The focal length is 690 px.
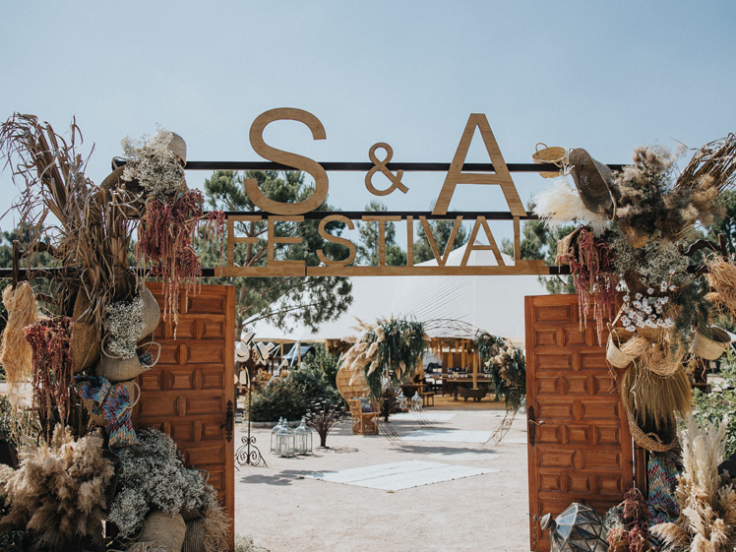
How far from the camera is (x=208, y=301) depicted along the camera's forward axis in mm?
6694

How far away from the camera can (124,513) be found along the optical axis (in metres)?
5.54

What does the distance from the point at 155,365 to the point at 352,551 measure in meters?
2.70

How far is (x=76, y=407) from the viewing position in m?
6.06

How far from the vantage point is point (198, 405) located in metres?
6.61

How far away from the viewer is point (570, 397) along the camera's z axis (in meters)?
6.69

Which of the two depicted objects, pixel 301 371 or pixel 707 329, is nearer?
pixel 707 329

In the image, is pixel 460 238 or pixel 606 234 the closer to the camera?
pixel 606 234

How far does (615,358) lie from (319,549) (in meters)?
3.54

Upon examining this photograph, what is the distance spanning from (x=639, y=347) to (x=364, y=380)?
10.9 meters

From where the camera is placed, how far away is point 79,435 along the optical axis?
606 centimetres

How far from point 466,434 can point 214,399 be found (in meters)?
10.7

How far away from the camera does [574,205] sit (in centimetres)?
640

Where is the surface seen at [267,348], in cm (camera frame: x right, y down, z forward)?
(-358, 259, 2482)

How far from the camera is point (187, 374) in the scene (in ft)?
21.6

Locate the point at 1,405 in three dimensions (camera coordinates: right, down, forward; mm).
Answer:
(-4027, 1427, 7833)

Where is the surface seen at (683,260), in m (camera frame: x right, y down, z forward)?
(2.89, -0.14, 6.15)

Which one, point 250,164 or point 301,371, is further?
point 301,371

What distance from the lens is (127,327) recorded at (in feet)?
19.1

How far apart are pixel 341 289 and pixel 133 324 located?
17.1 metres

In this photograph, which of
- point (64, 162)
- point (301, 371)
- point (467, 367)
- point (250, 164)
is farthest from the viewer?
point (467, 367)

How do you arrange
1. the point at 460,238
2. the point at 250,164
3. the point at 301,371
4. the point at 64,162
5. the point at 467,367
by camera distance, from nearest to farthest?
the point at 64,162
the point at 250,164
the point at 301,371
the point at 467,367
the point at 460,238

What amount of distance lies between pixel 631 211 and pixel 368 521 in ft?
15.7
